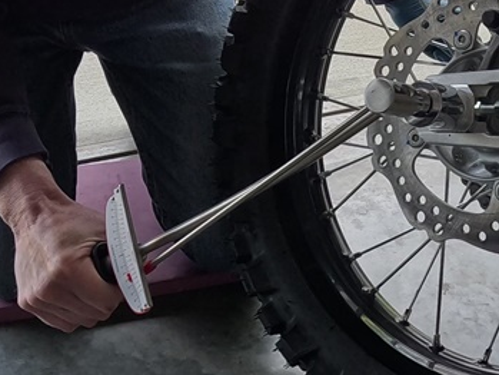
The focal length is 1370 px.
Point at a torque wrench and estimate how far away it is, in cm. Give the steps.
Location: (135, 254)
Endpoints: (100, 274), (378, 116)
Apparent span = √((378 − 100)² + (274 − 116)²) = 320 px
True span ≈ 25.3 cm
Distance = focal length × true span / apparent span = 1370 × 25.3 / 320 = 108.3 cm
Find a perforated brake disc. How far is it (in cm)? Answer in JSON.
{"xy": [473, 175], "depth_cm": 117.3}
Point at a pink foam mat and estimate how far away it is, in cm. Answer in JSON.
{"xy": [95, 199], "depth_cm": 154.7}
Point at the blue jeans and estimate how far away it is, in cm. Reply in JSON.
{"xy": [147, 99], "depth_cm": 144.2}
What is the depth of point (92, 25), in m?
1.390
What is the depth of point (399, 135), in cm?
119.0
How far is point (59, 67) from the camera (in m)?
1.426
